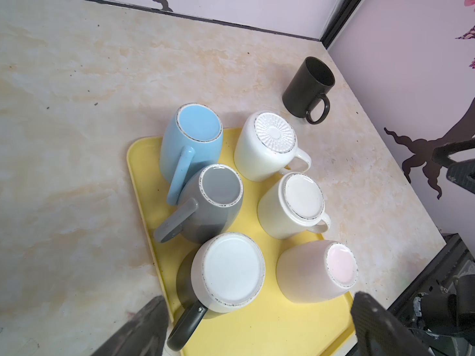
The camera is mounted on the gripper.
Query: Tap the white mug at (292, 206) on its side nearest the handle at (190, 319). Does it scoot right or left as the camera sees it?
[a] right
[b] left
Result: a
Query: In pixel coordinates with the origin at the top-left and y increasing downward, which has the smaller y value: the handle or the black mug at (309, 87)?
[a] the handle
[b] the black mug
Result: b
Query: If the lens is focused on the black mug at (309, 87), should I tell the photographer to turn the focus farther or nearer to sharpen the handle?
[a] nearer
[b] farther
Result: a
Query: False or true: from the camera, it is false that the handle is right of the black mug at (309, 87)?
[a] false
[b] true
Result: b
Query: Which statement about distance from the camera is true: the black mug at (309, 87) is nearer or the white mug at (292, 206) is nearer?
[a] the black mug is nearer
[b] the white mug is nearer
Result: b
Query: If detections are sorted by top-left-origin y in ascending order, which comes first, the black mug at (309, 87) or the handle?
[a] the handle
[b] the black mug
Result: b
